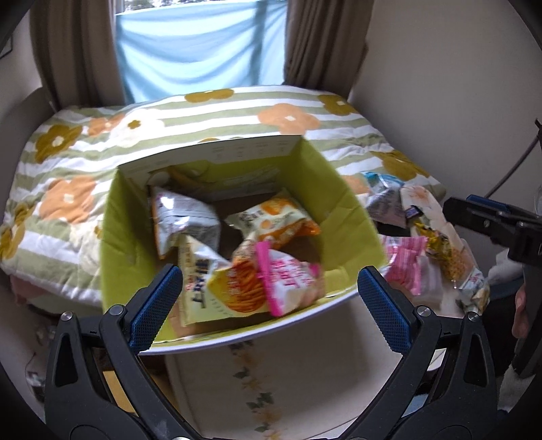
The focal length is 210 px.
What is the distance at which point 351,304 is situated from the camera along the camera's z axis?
11.47 inches

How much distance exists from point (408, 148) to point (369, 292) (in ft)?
3.82

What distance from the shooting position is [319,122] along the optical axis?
0.94m

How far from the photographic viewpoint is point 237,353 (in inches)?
9.22

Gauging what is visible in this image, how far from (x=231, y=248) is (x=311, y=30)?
4.257 ft

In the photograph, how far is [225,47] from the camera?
103.7 centimetres

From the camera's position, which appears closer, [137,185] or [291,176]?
[137,185]

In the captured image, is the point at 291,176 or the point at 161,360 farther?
the point at 291,176

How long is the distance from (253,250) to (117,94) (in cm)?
142.1

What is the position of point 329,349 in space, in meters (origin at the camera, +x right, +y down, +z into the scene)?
(0.085, 0.210, 0.246)

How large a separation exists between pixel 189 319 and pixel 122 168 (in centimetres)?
23.3

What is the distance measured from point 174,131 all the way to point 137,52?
0.78 meters

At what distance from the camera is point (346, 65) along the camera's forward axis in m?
1.12

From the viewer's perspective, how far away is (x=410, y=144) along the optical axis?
91.8cm

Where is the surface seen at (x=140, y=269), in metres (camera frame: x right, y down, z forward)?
(-0.183, 0.088, 0.242)

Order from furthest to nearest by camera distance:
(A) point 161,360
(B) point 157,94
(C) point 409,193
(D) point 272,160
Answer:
(B) point 157,94 → (C) point 409,193 → (D) point 272,160 → (A) point 161,360

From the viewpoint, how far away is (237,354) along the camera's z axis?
0.762 ft

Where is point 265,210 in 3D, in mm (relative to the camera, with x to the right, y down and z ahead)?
(-8, 5, 311)

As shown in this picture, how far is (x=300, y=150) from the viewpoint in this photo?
336 mm

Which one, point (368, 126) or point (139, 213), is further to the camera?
point (368, 126)

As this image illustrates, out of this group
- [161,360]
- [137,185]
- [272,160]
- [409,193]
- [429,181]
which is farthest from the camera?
[429,181]

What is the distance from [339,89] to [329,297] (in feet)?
4.71

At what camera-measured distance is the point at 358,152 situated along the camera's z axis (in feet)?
2.73
